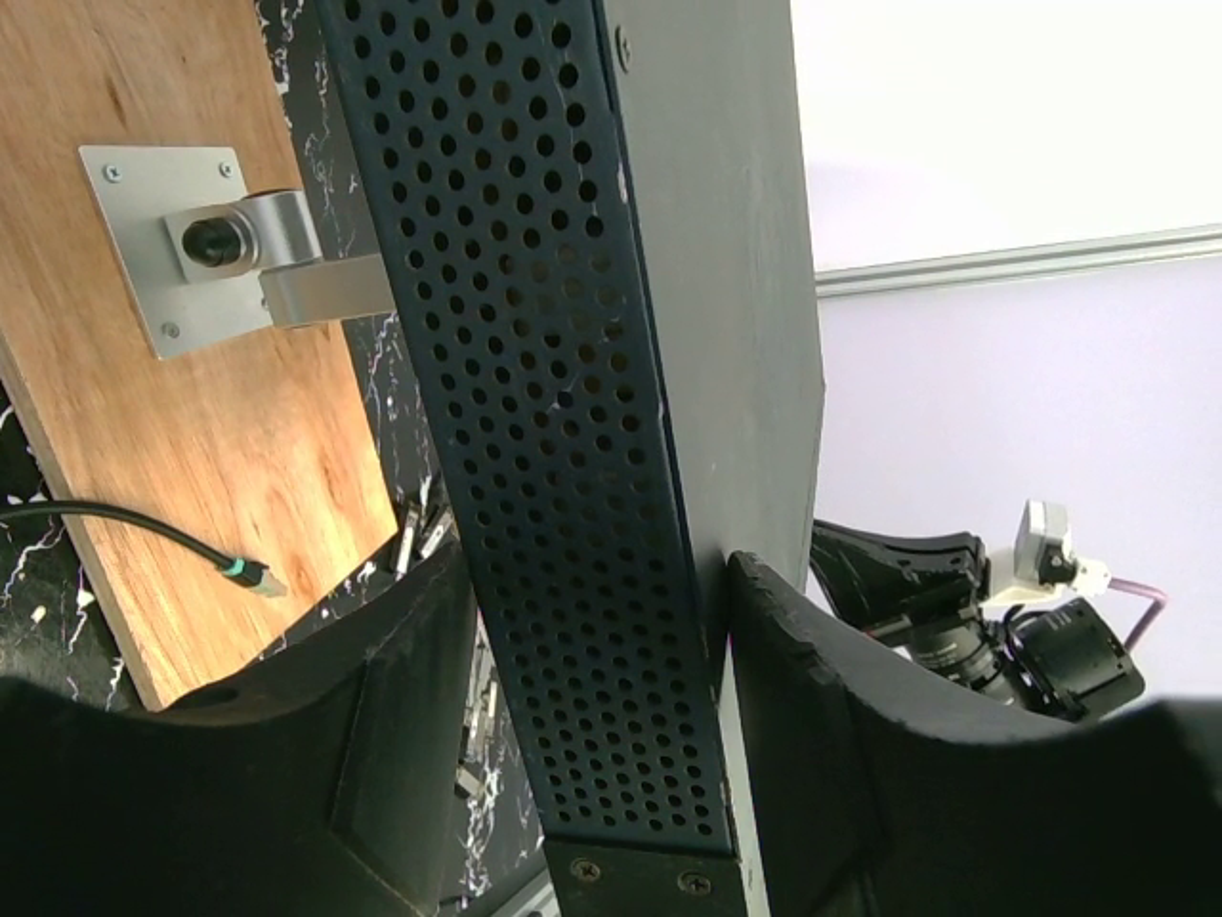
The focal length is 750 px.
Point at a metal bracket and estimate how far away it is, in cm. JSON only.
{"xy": [222, 266], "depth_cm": 36.7}
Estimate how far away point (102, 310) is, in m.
0.339
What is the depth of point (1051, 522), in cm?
46.8
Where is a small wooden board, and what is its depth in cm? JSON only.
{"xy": [239, 440], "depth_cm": 41.6}
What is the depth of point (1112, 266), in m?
0.905
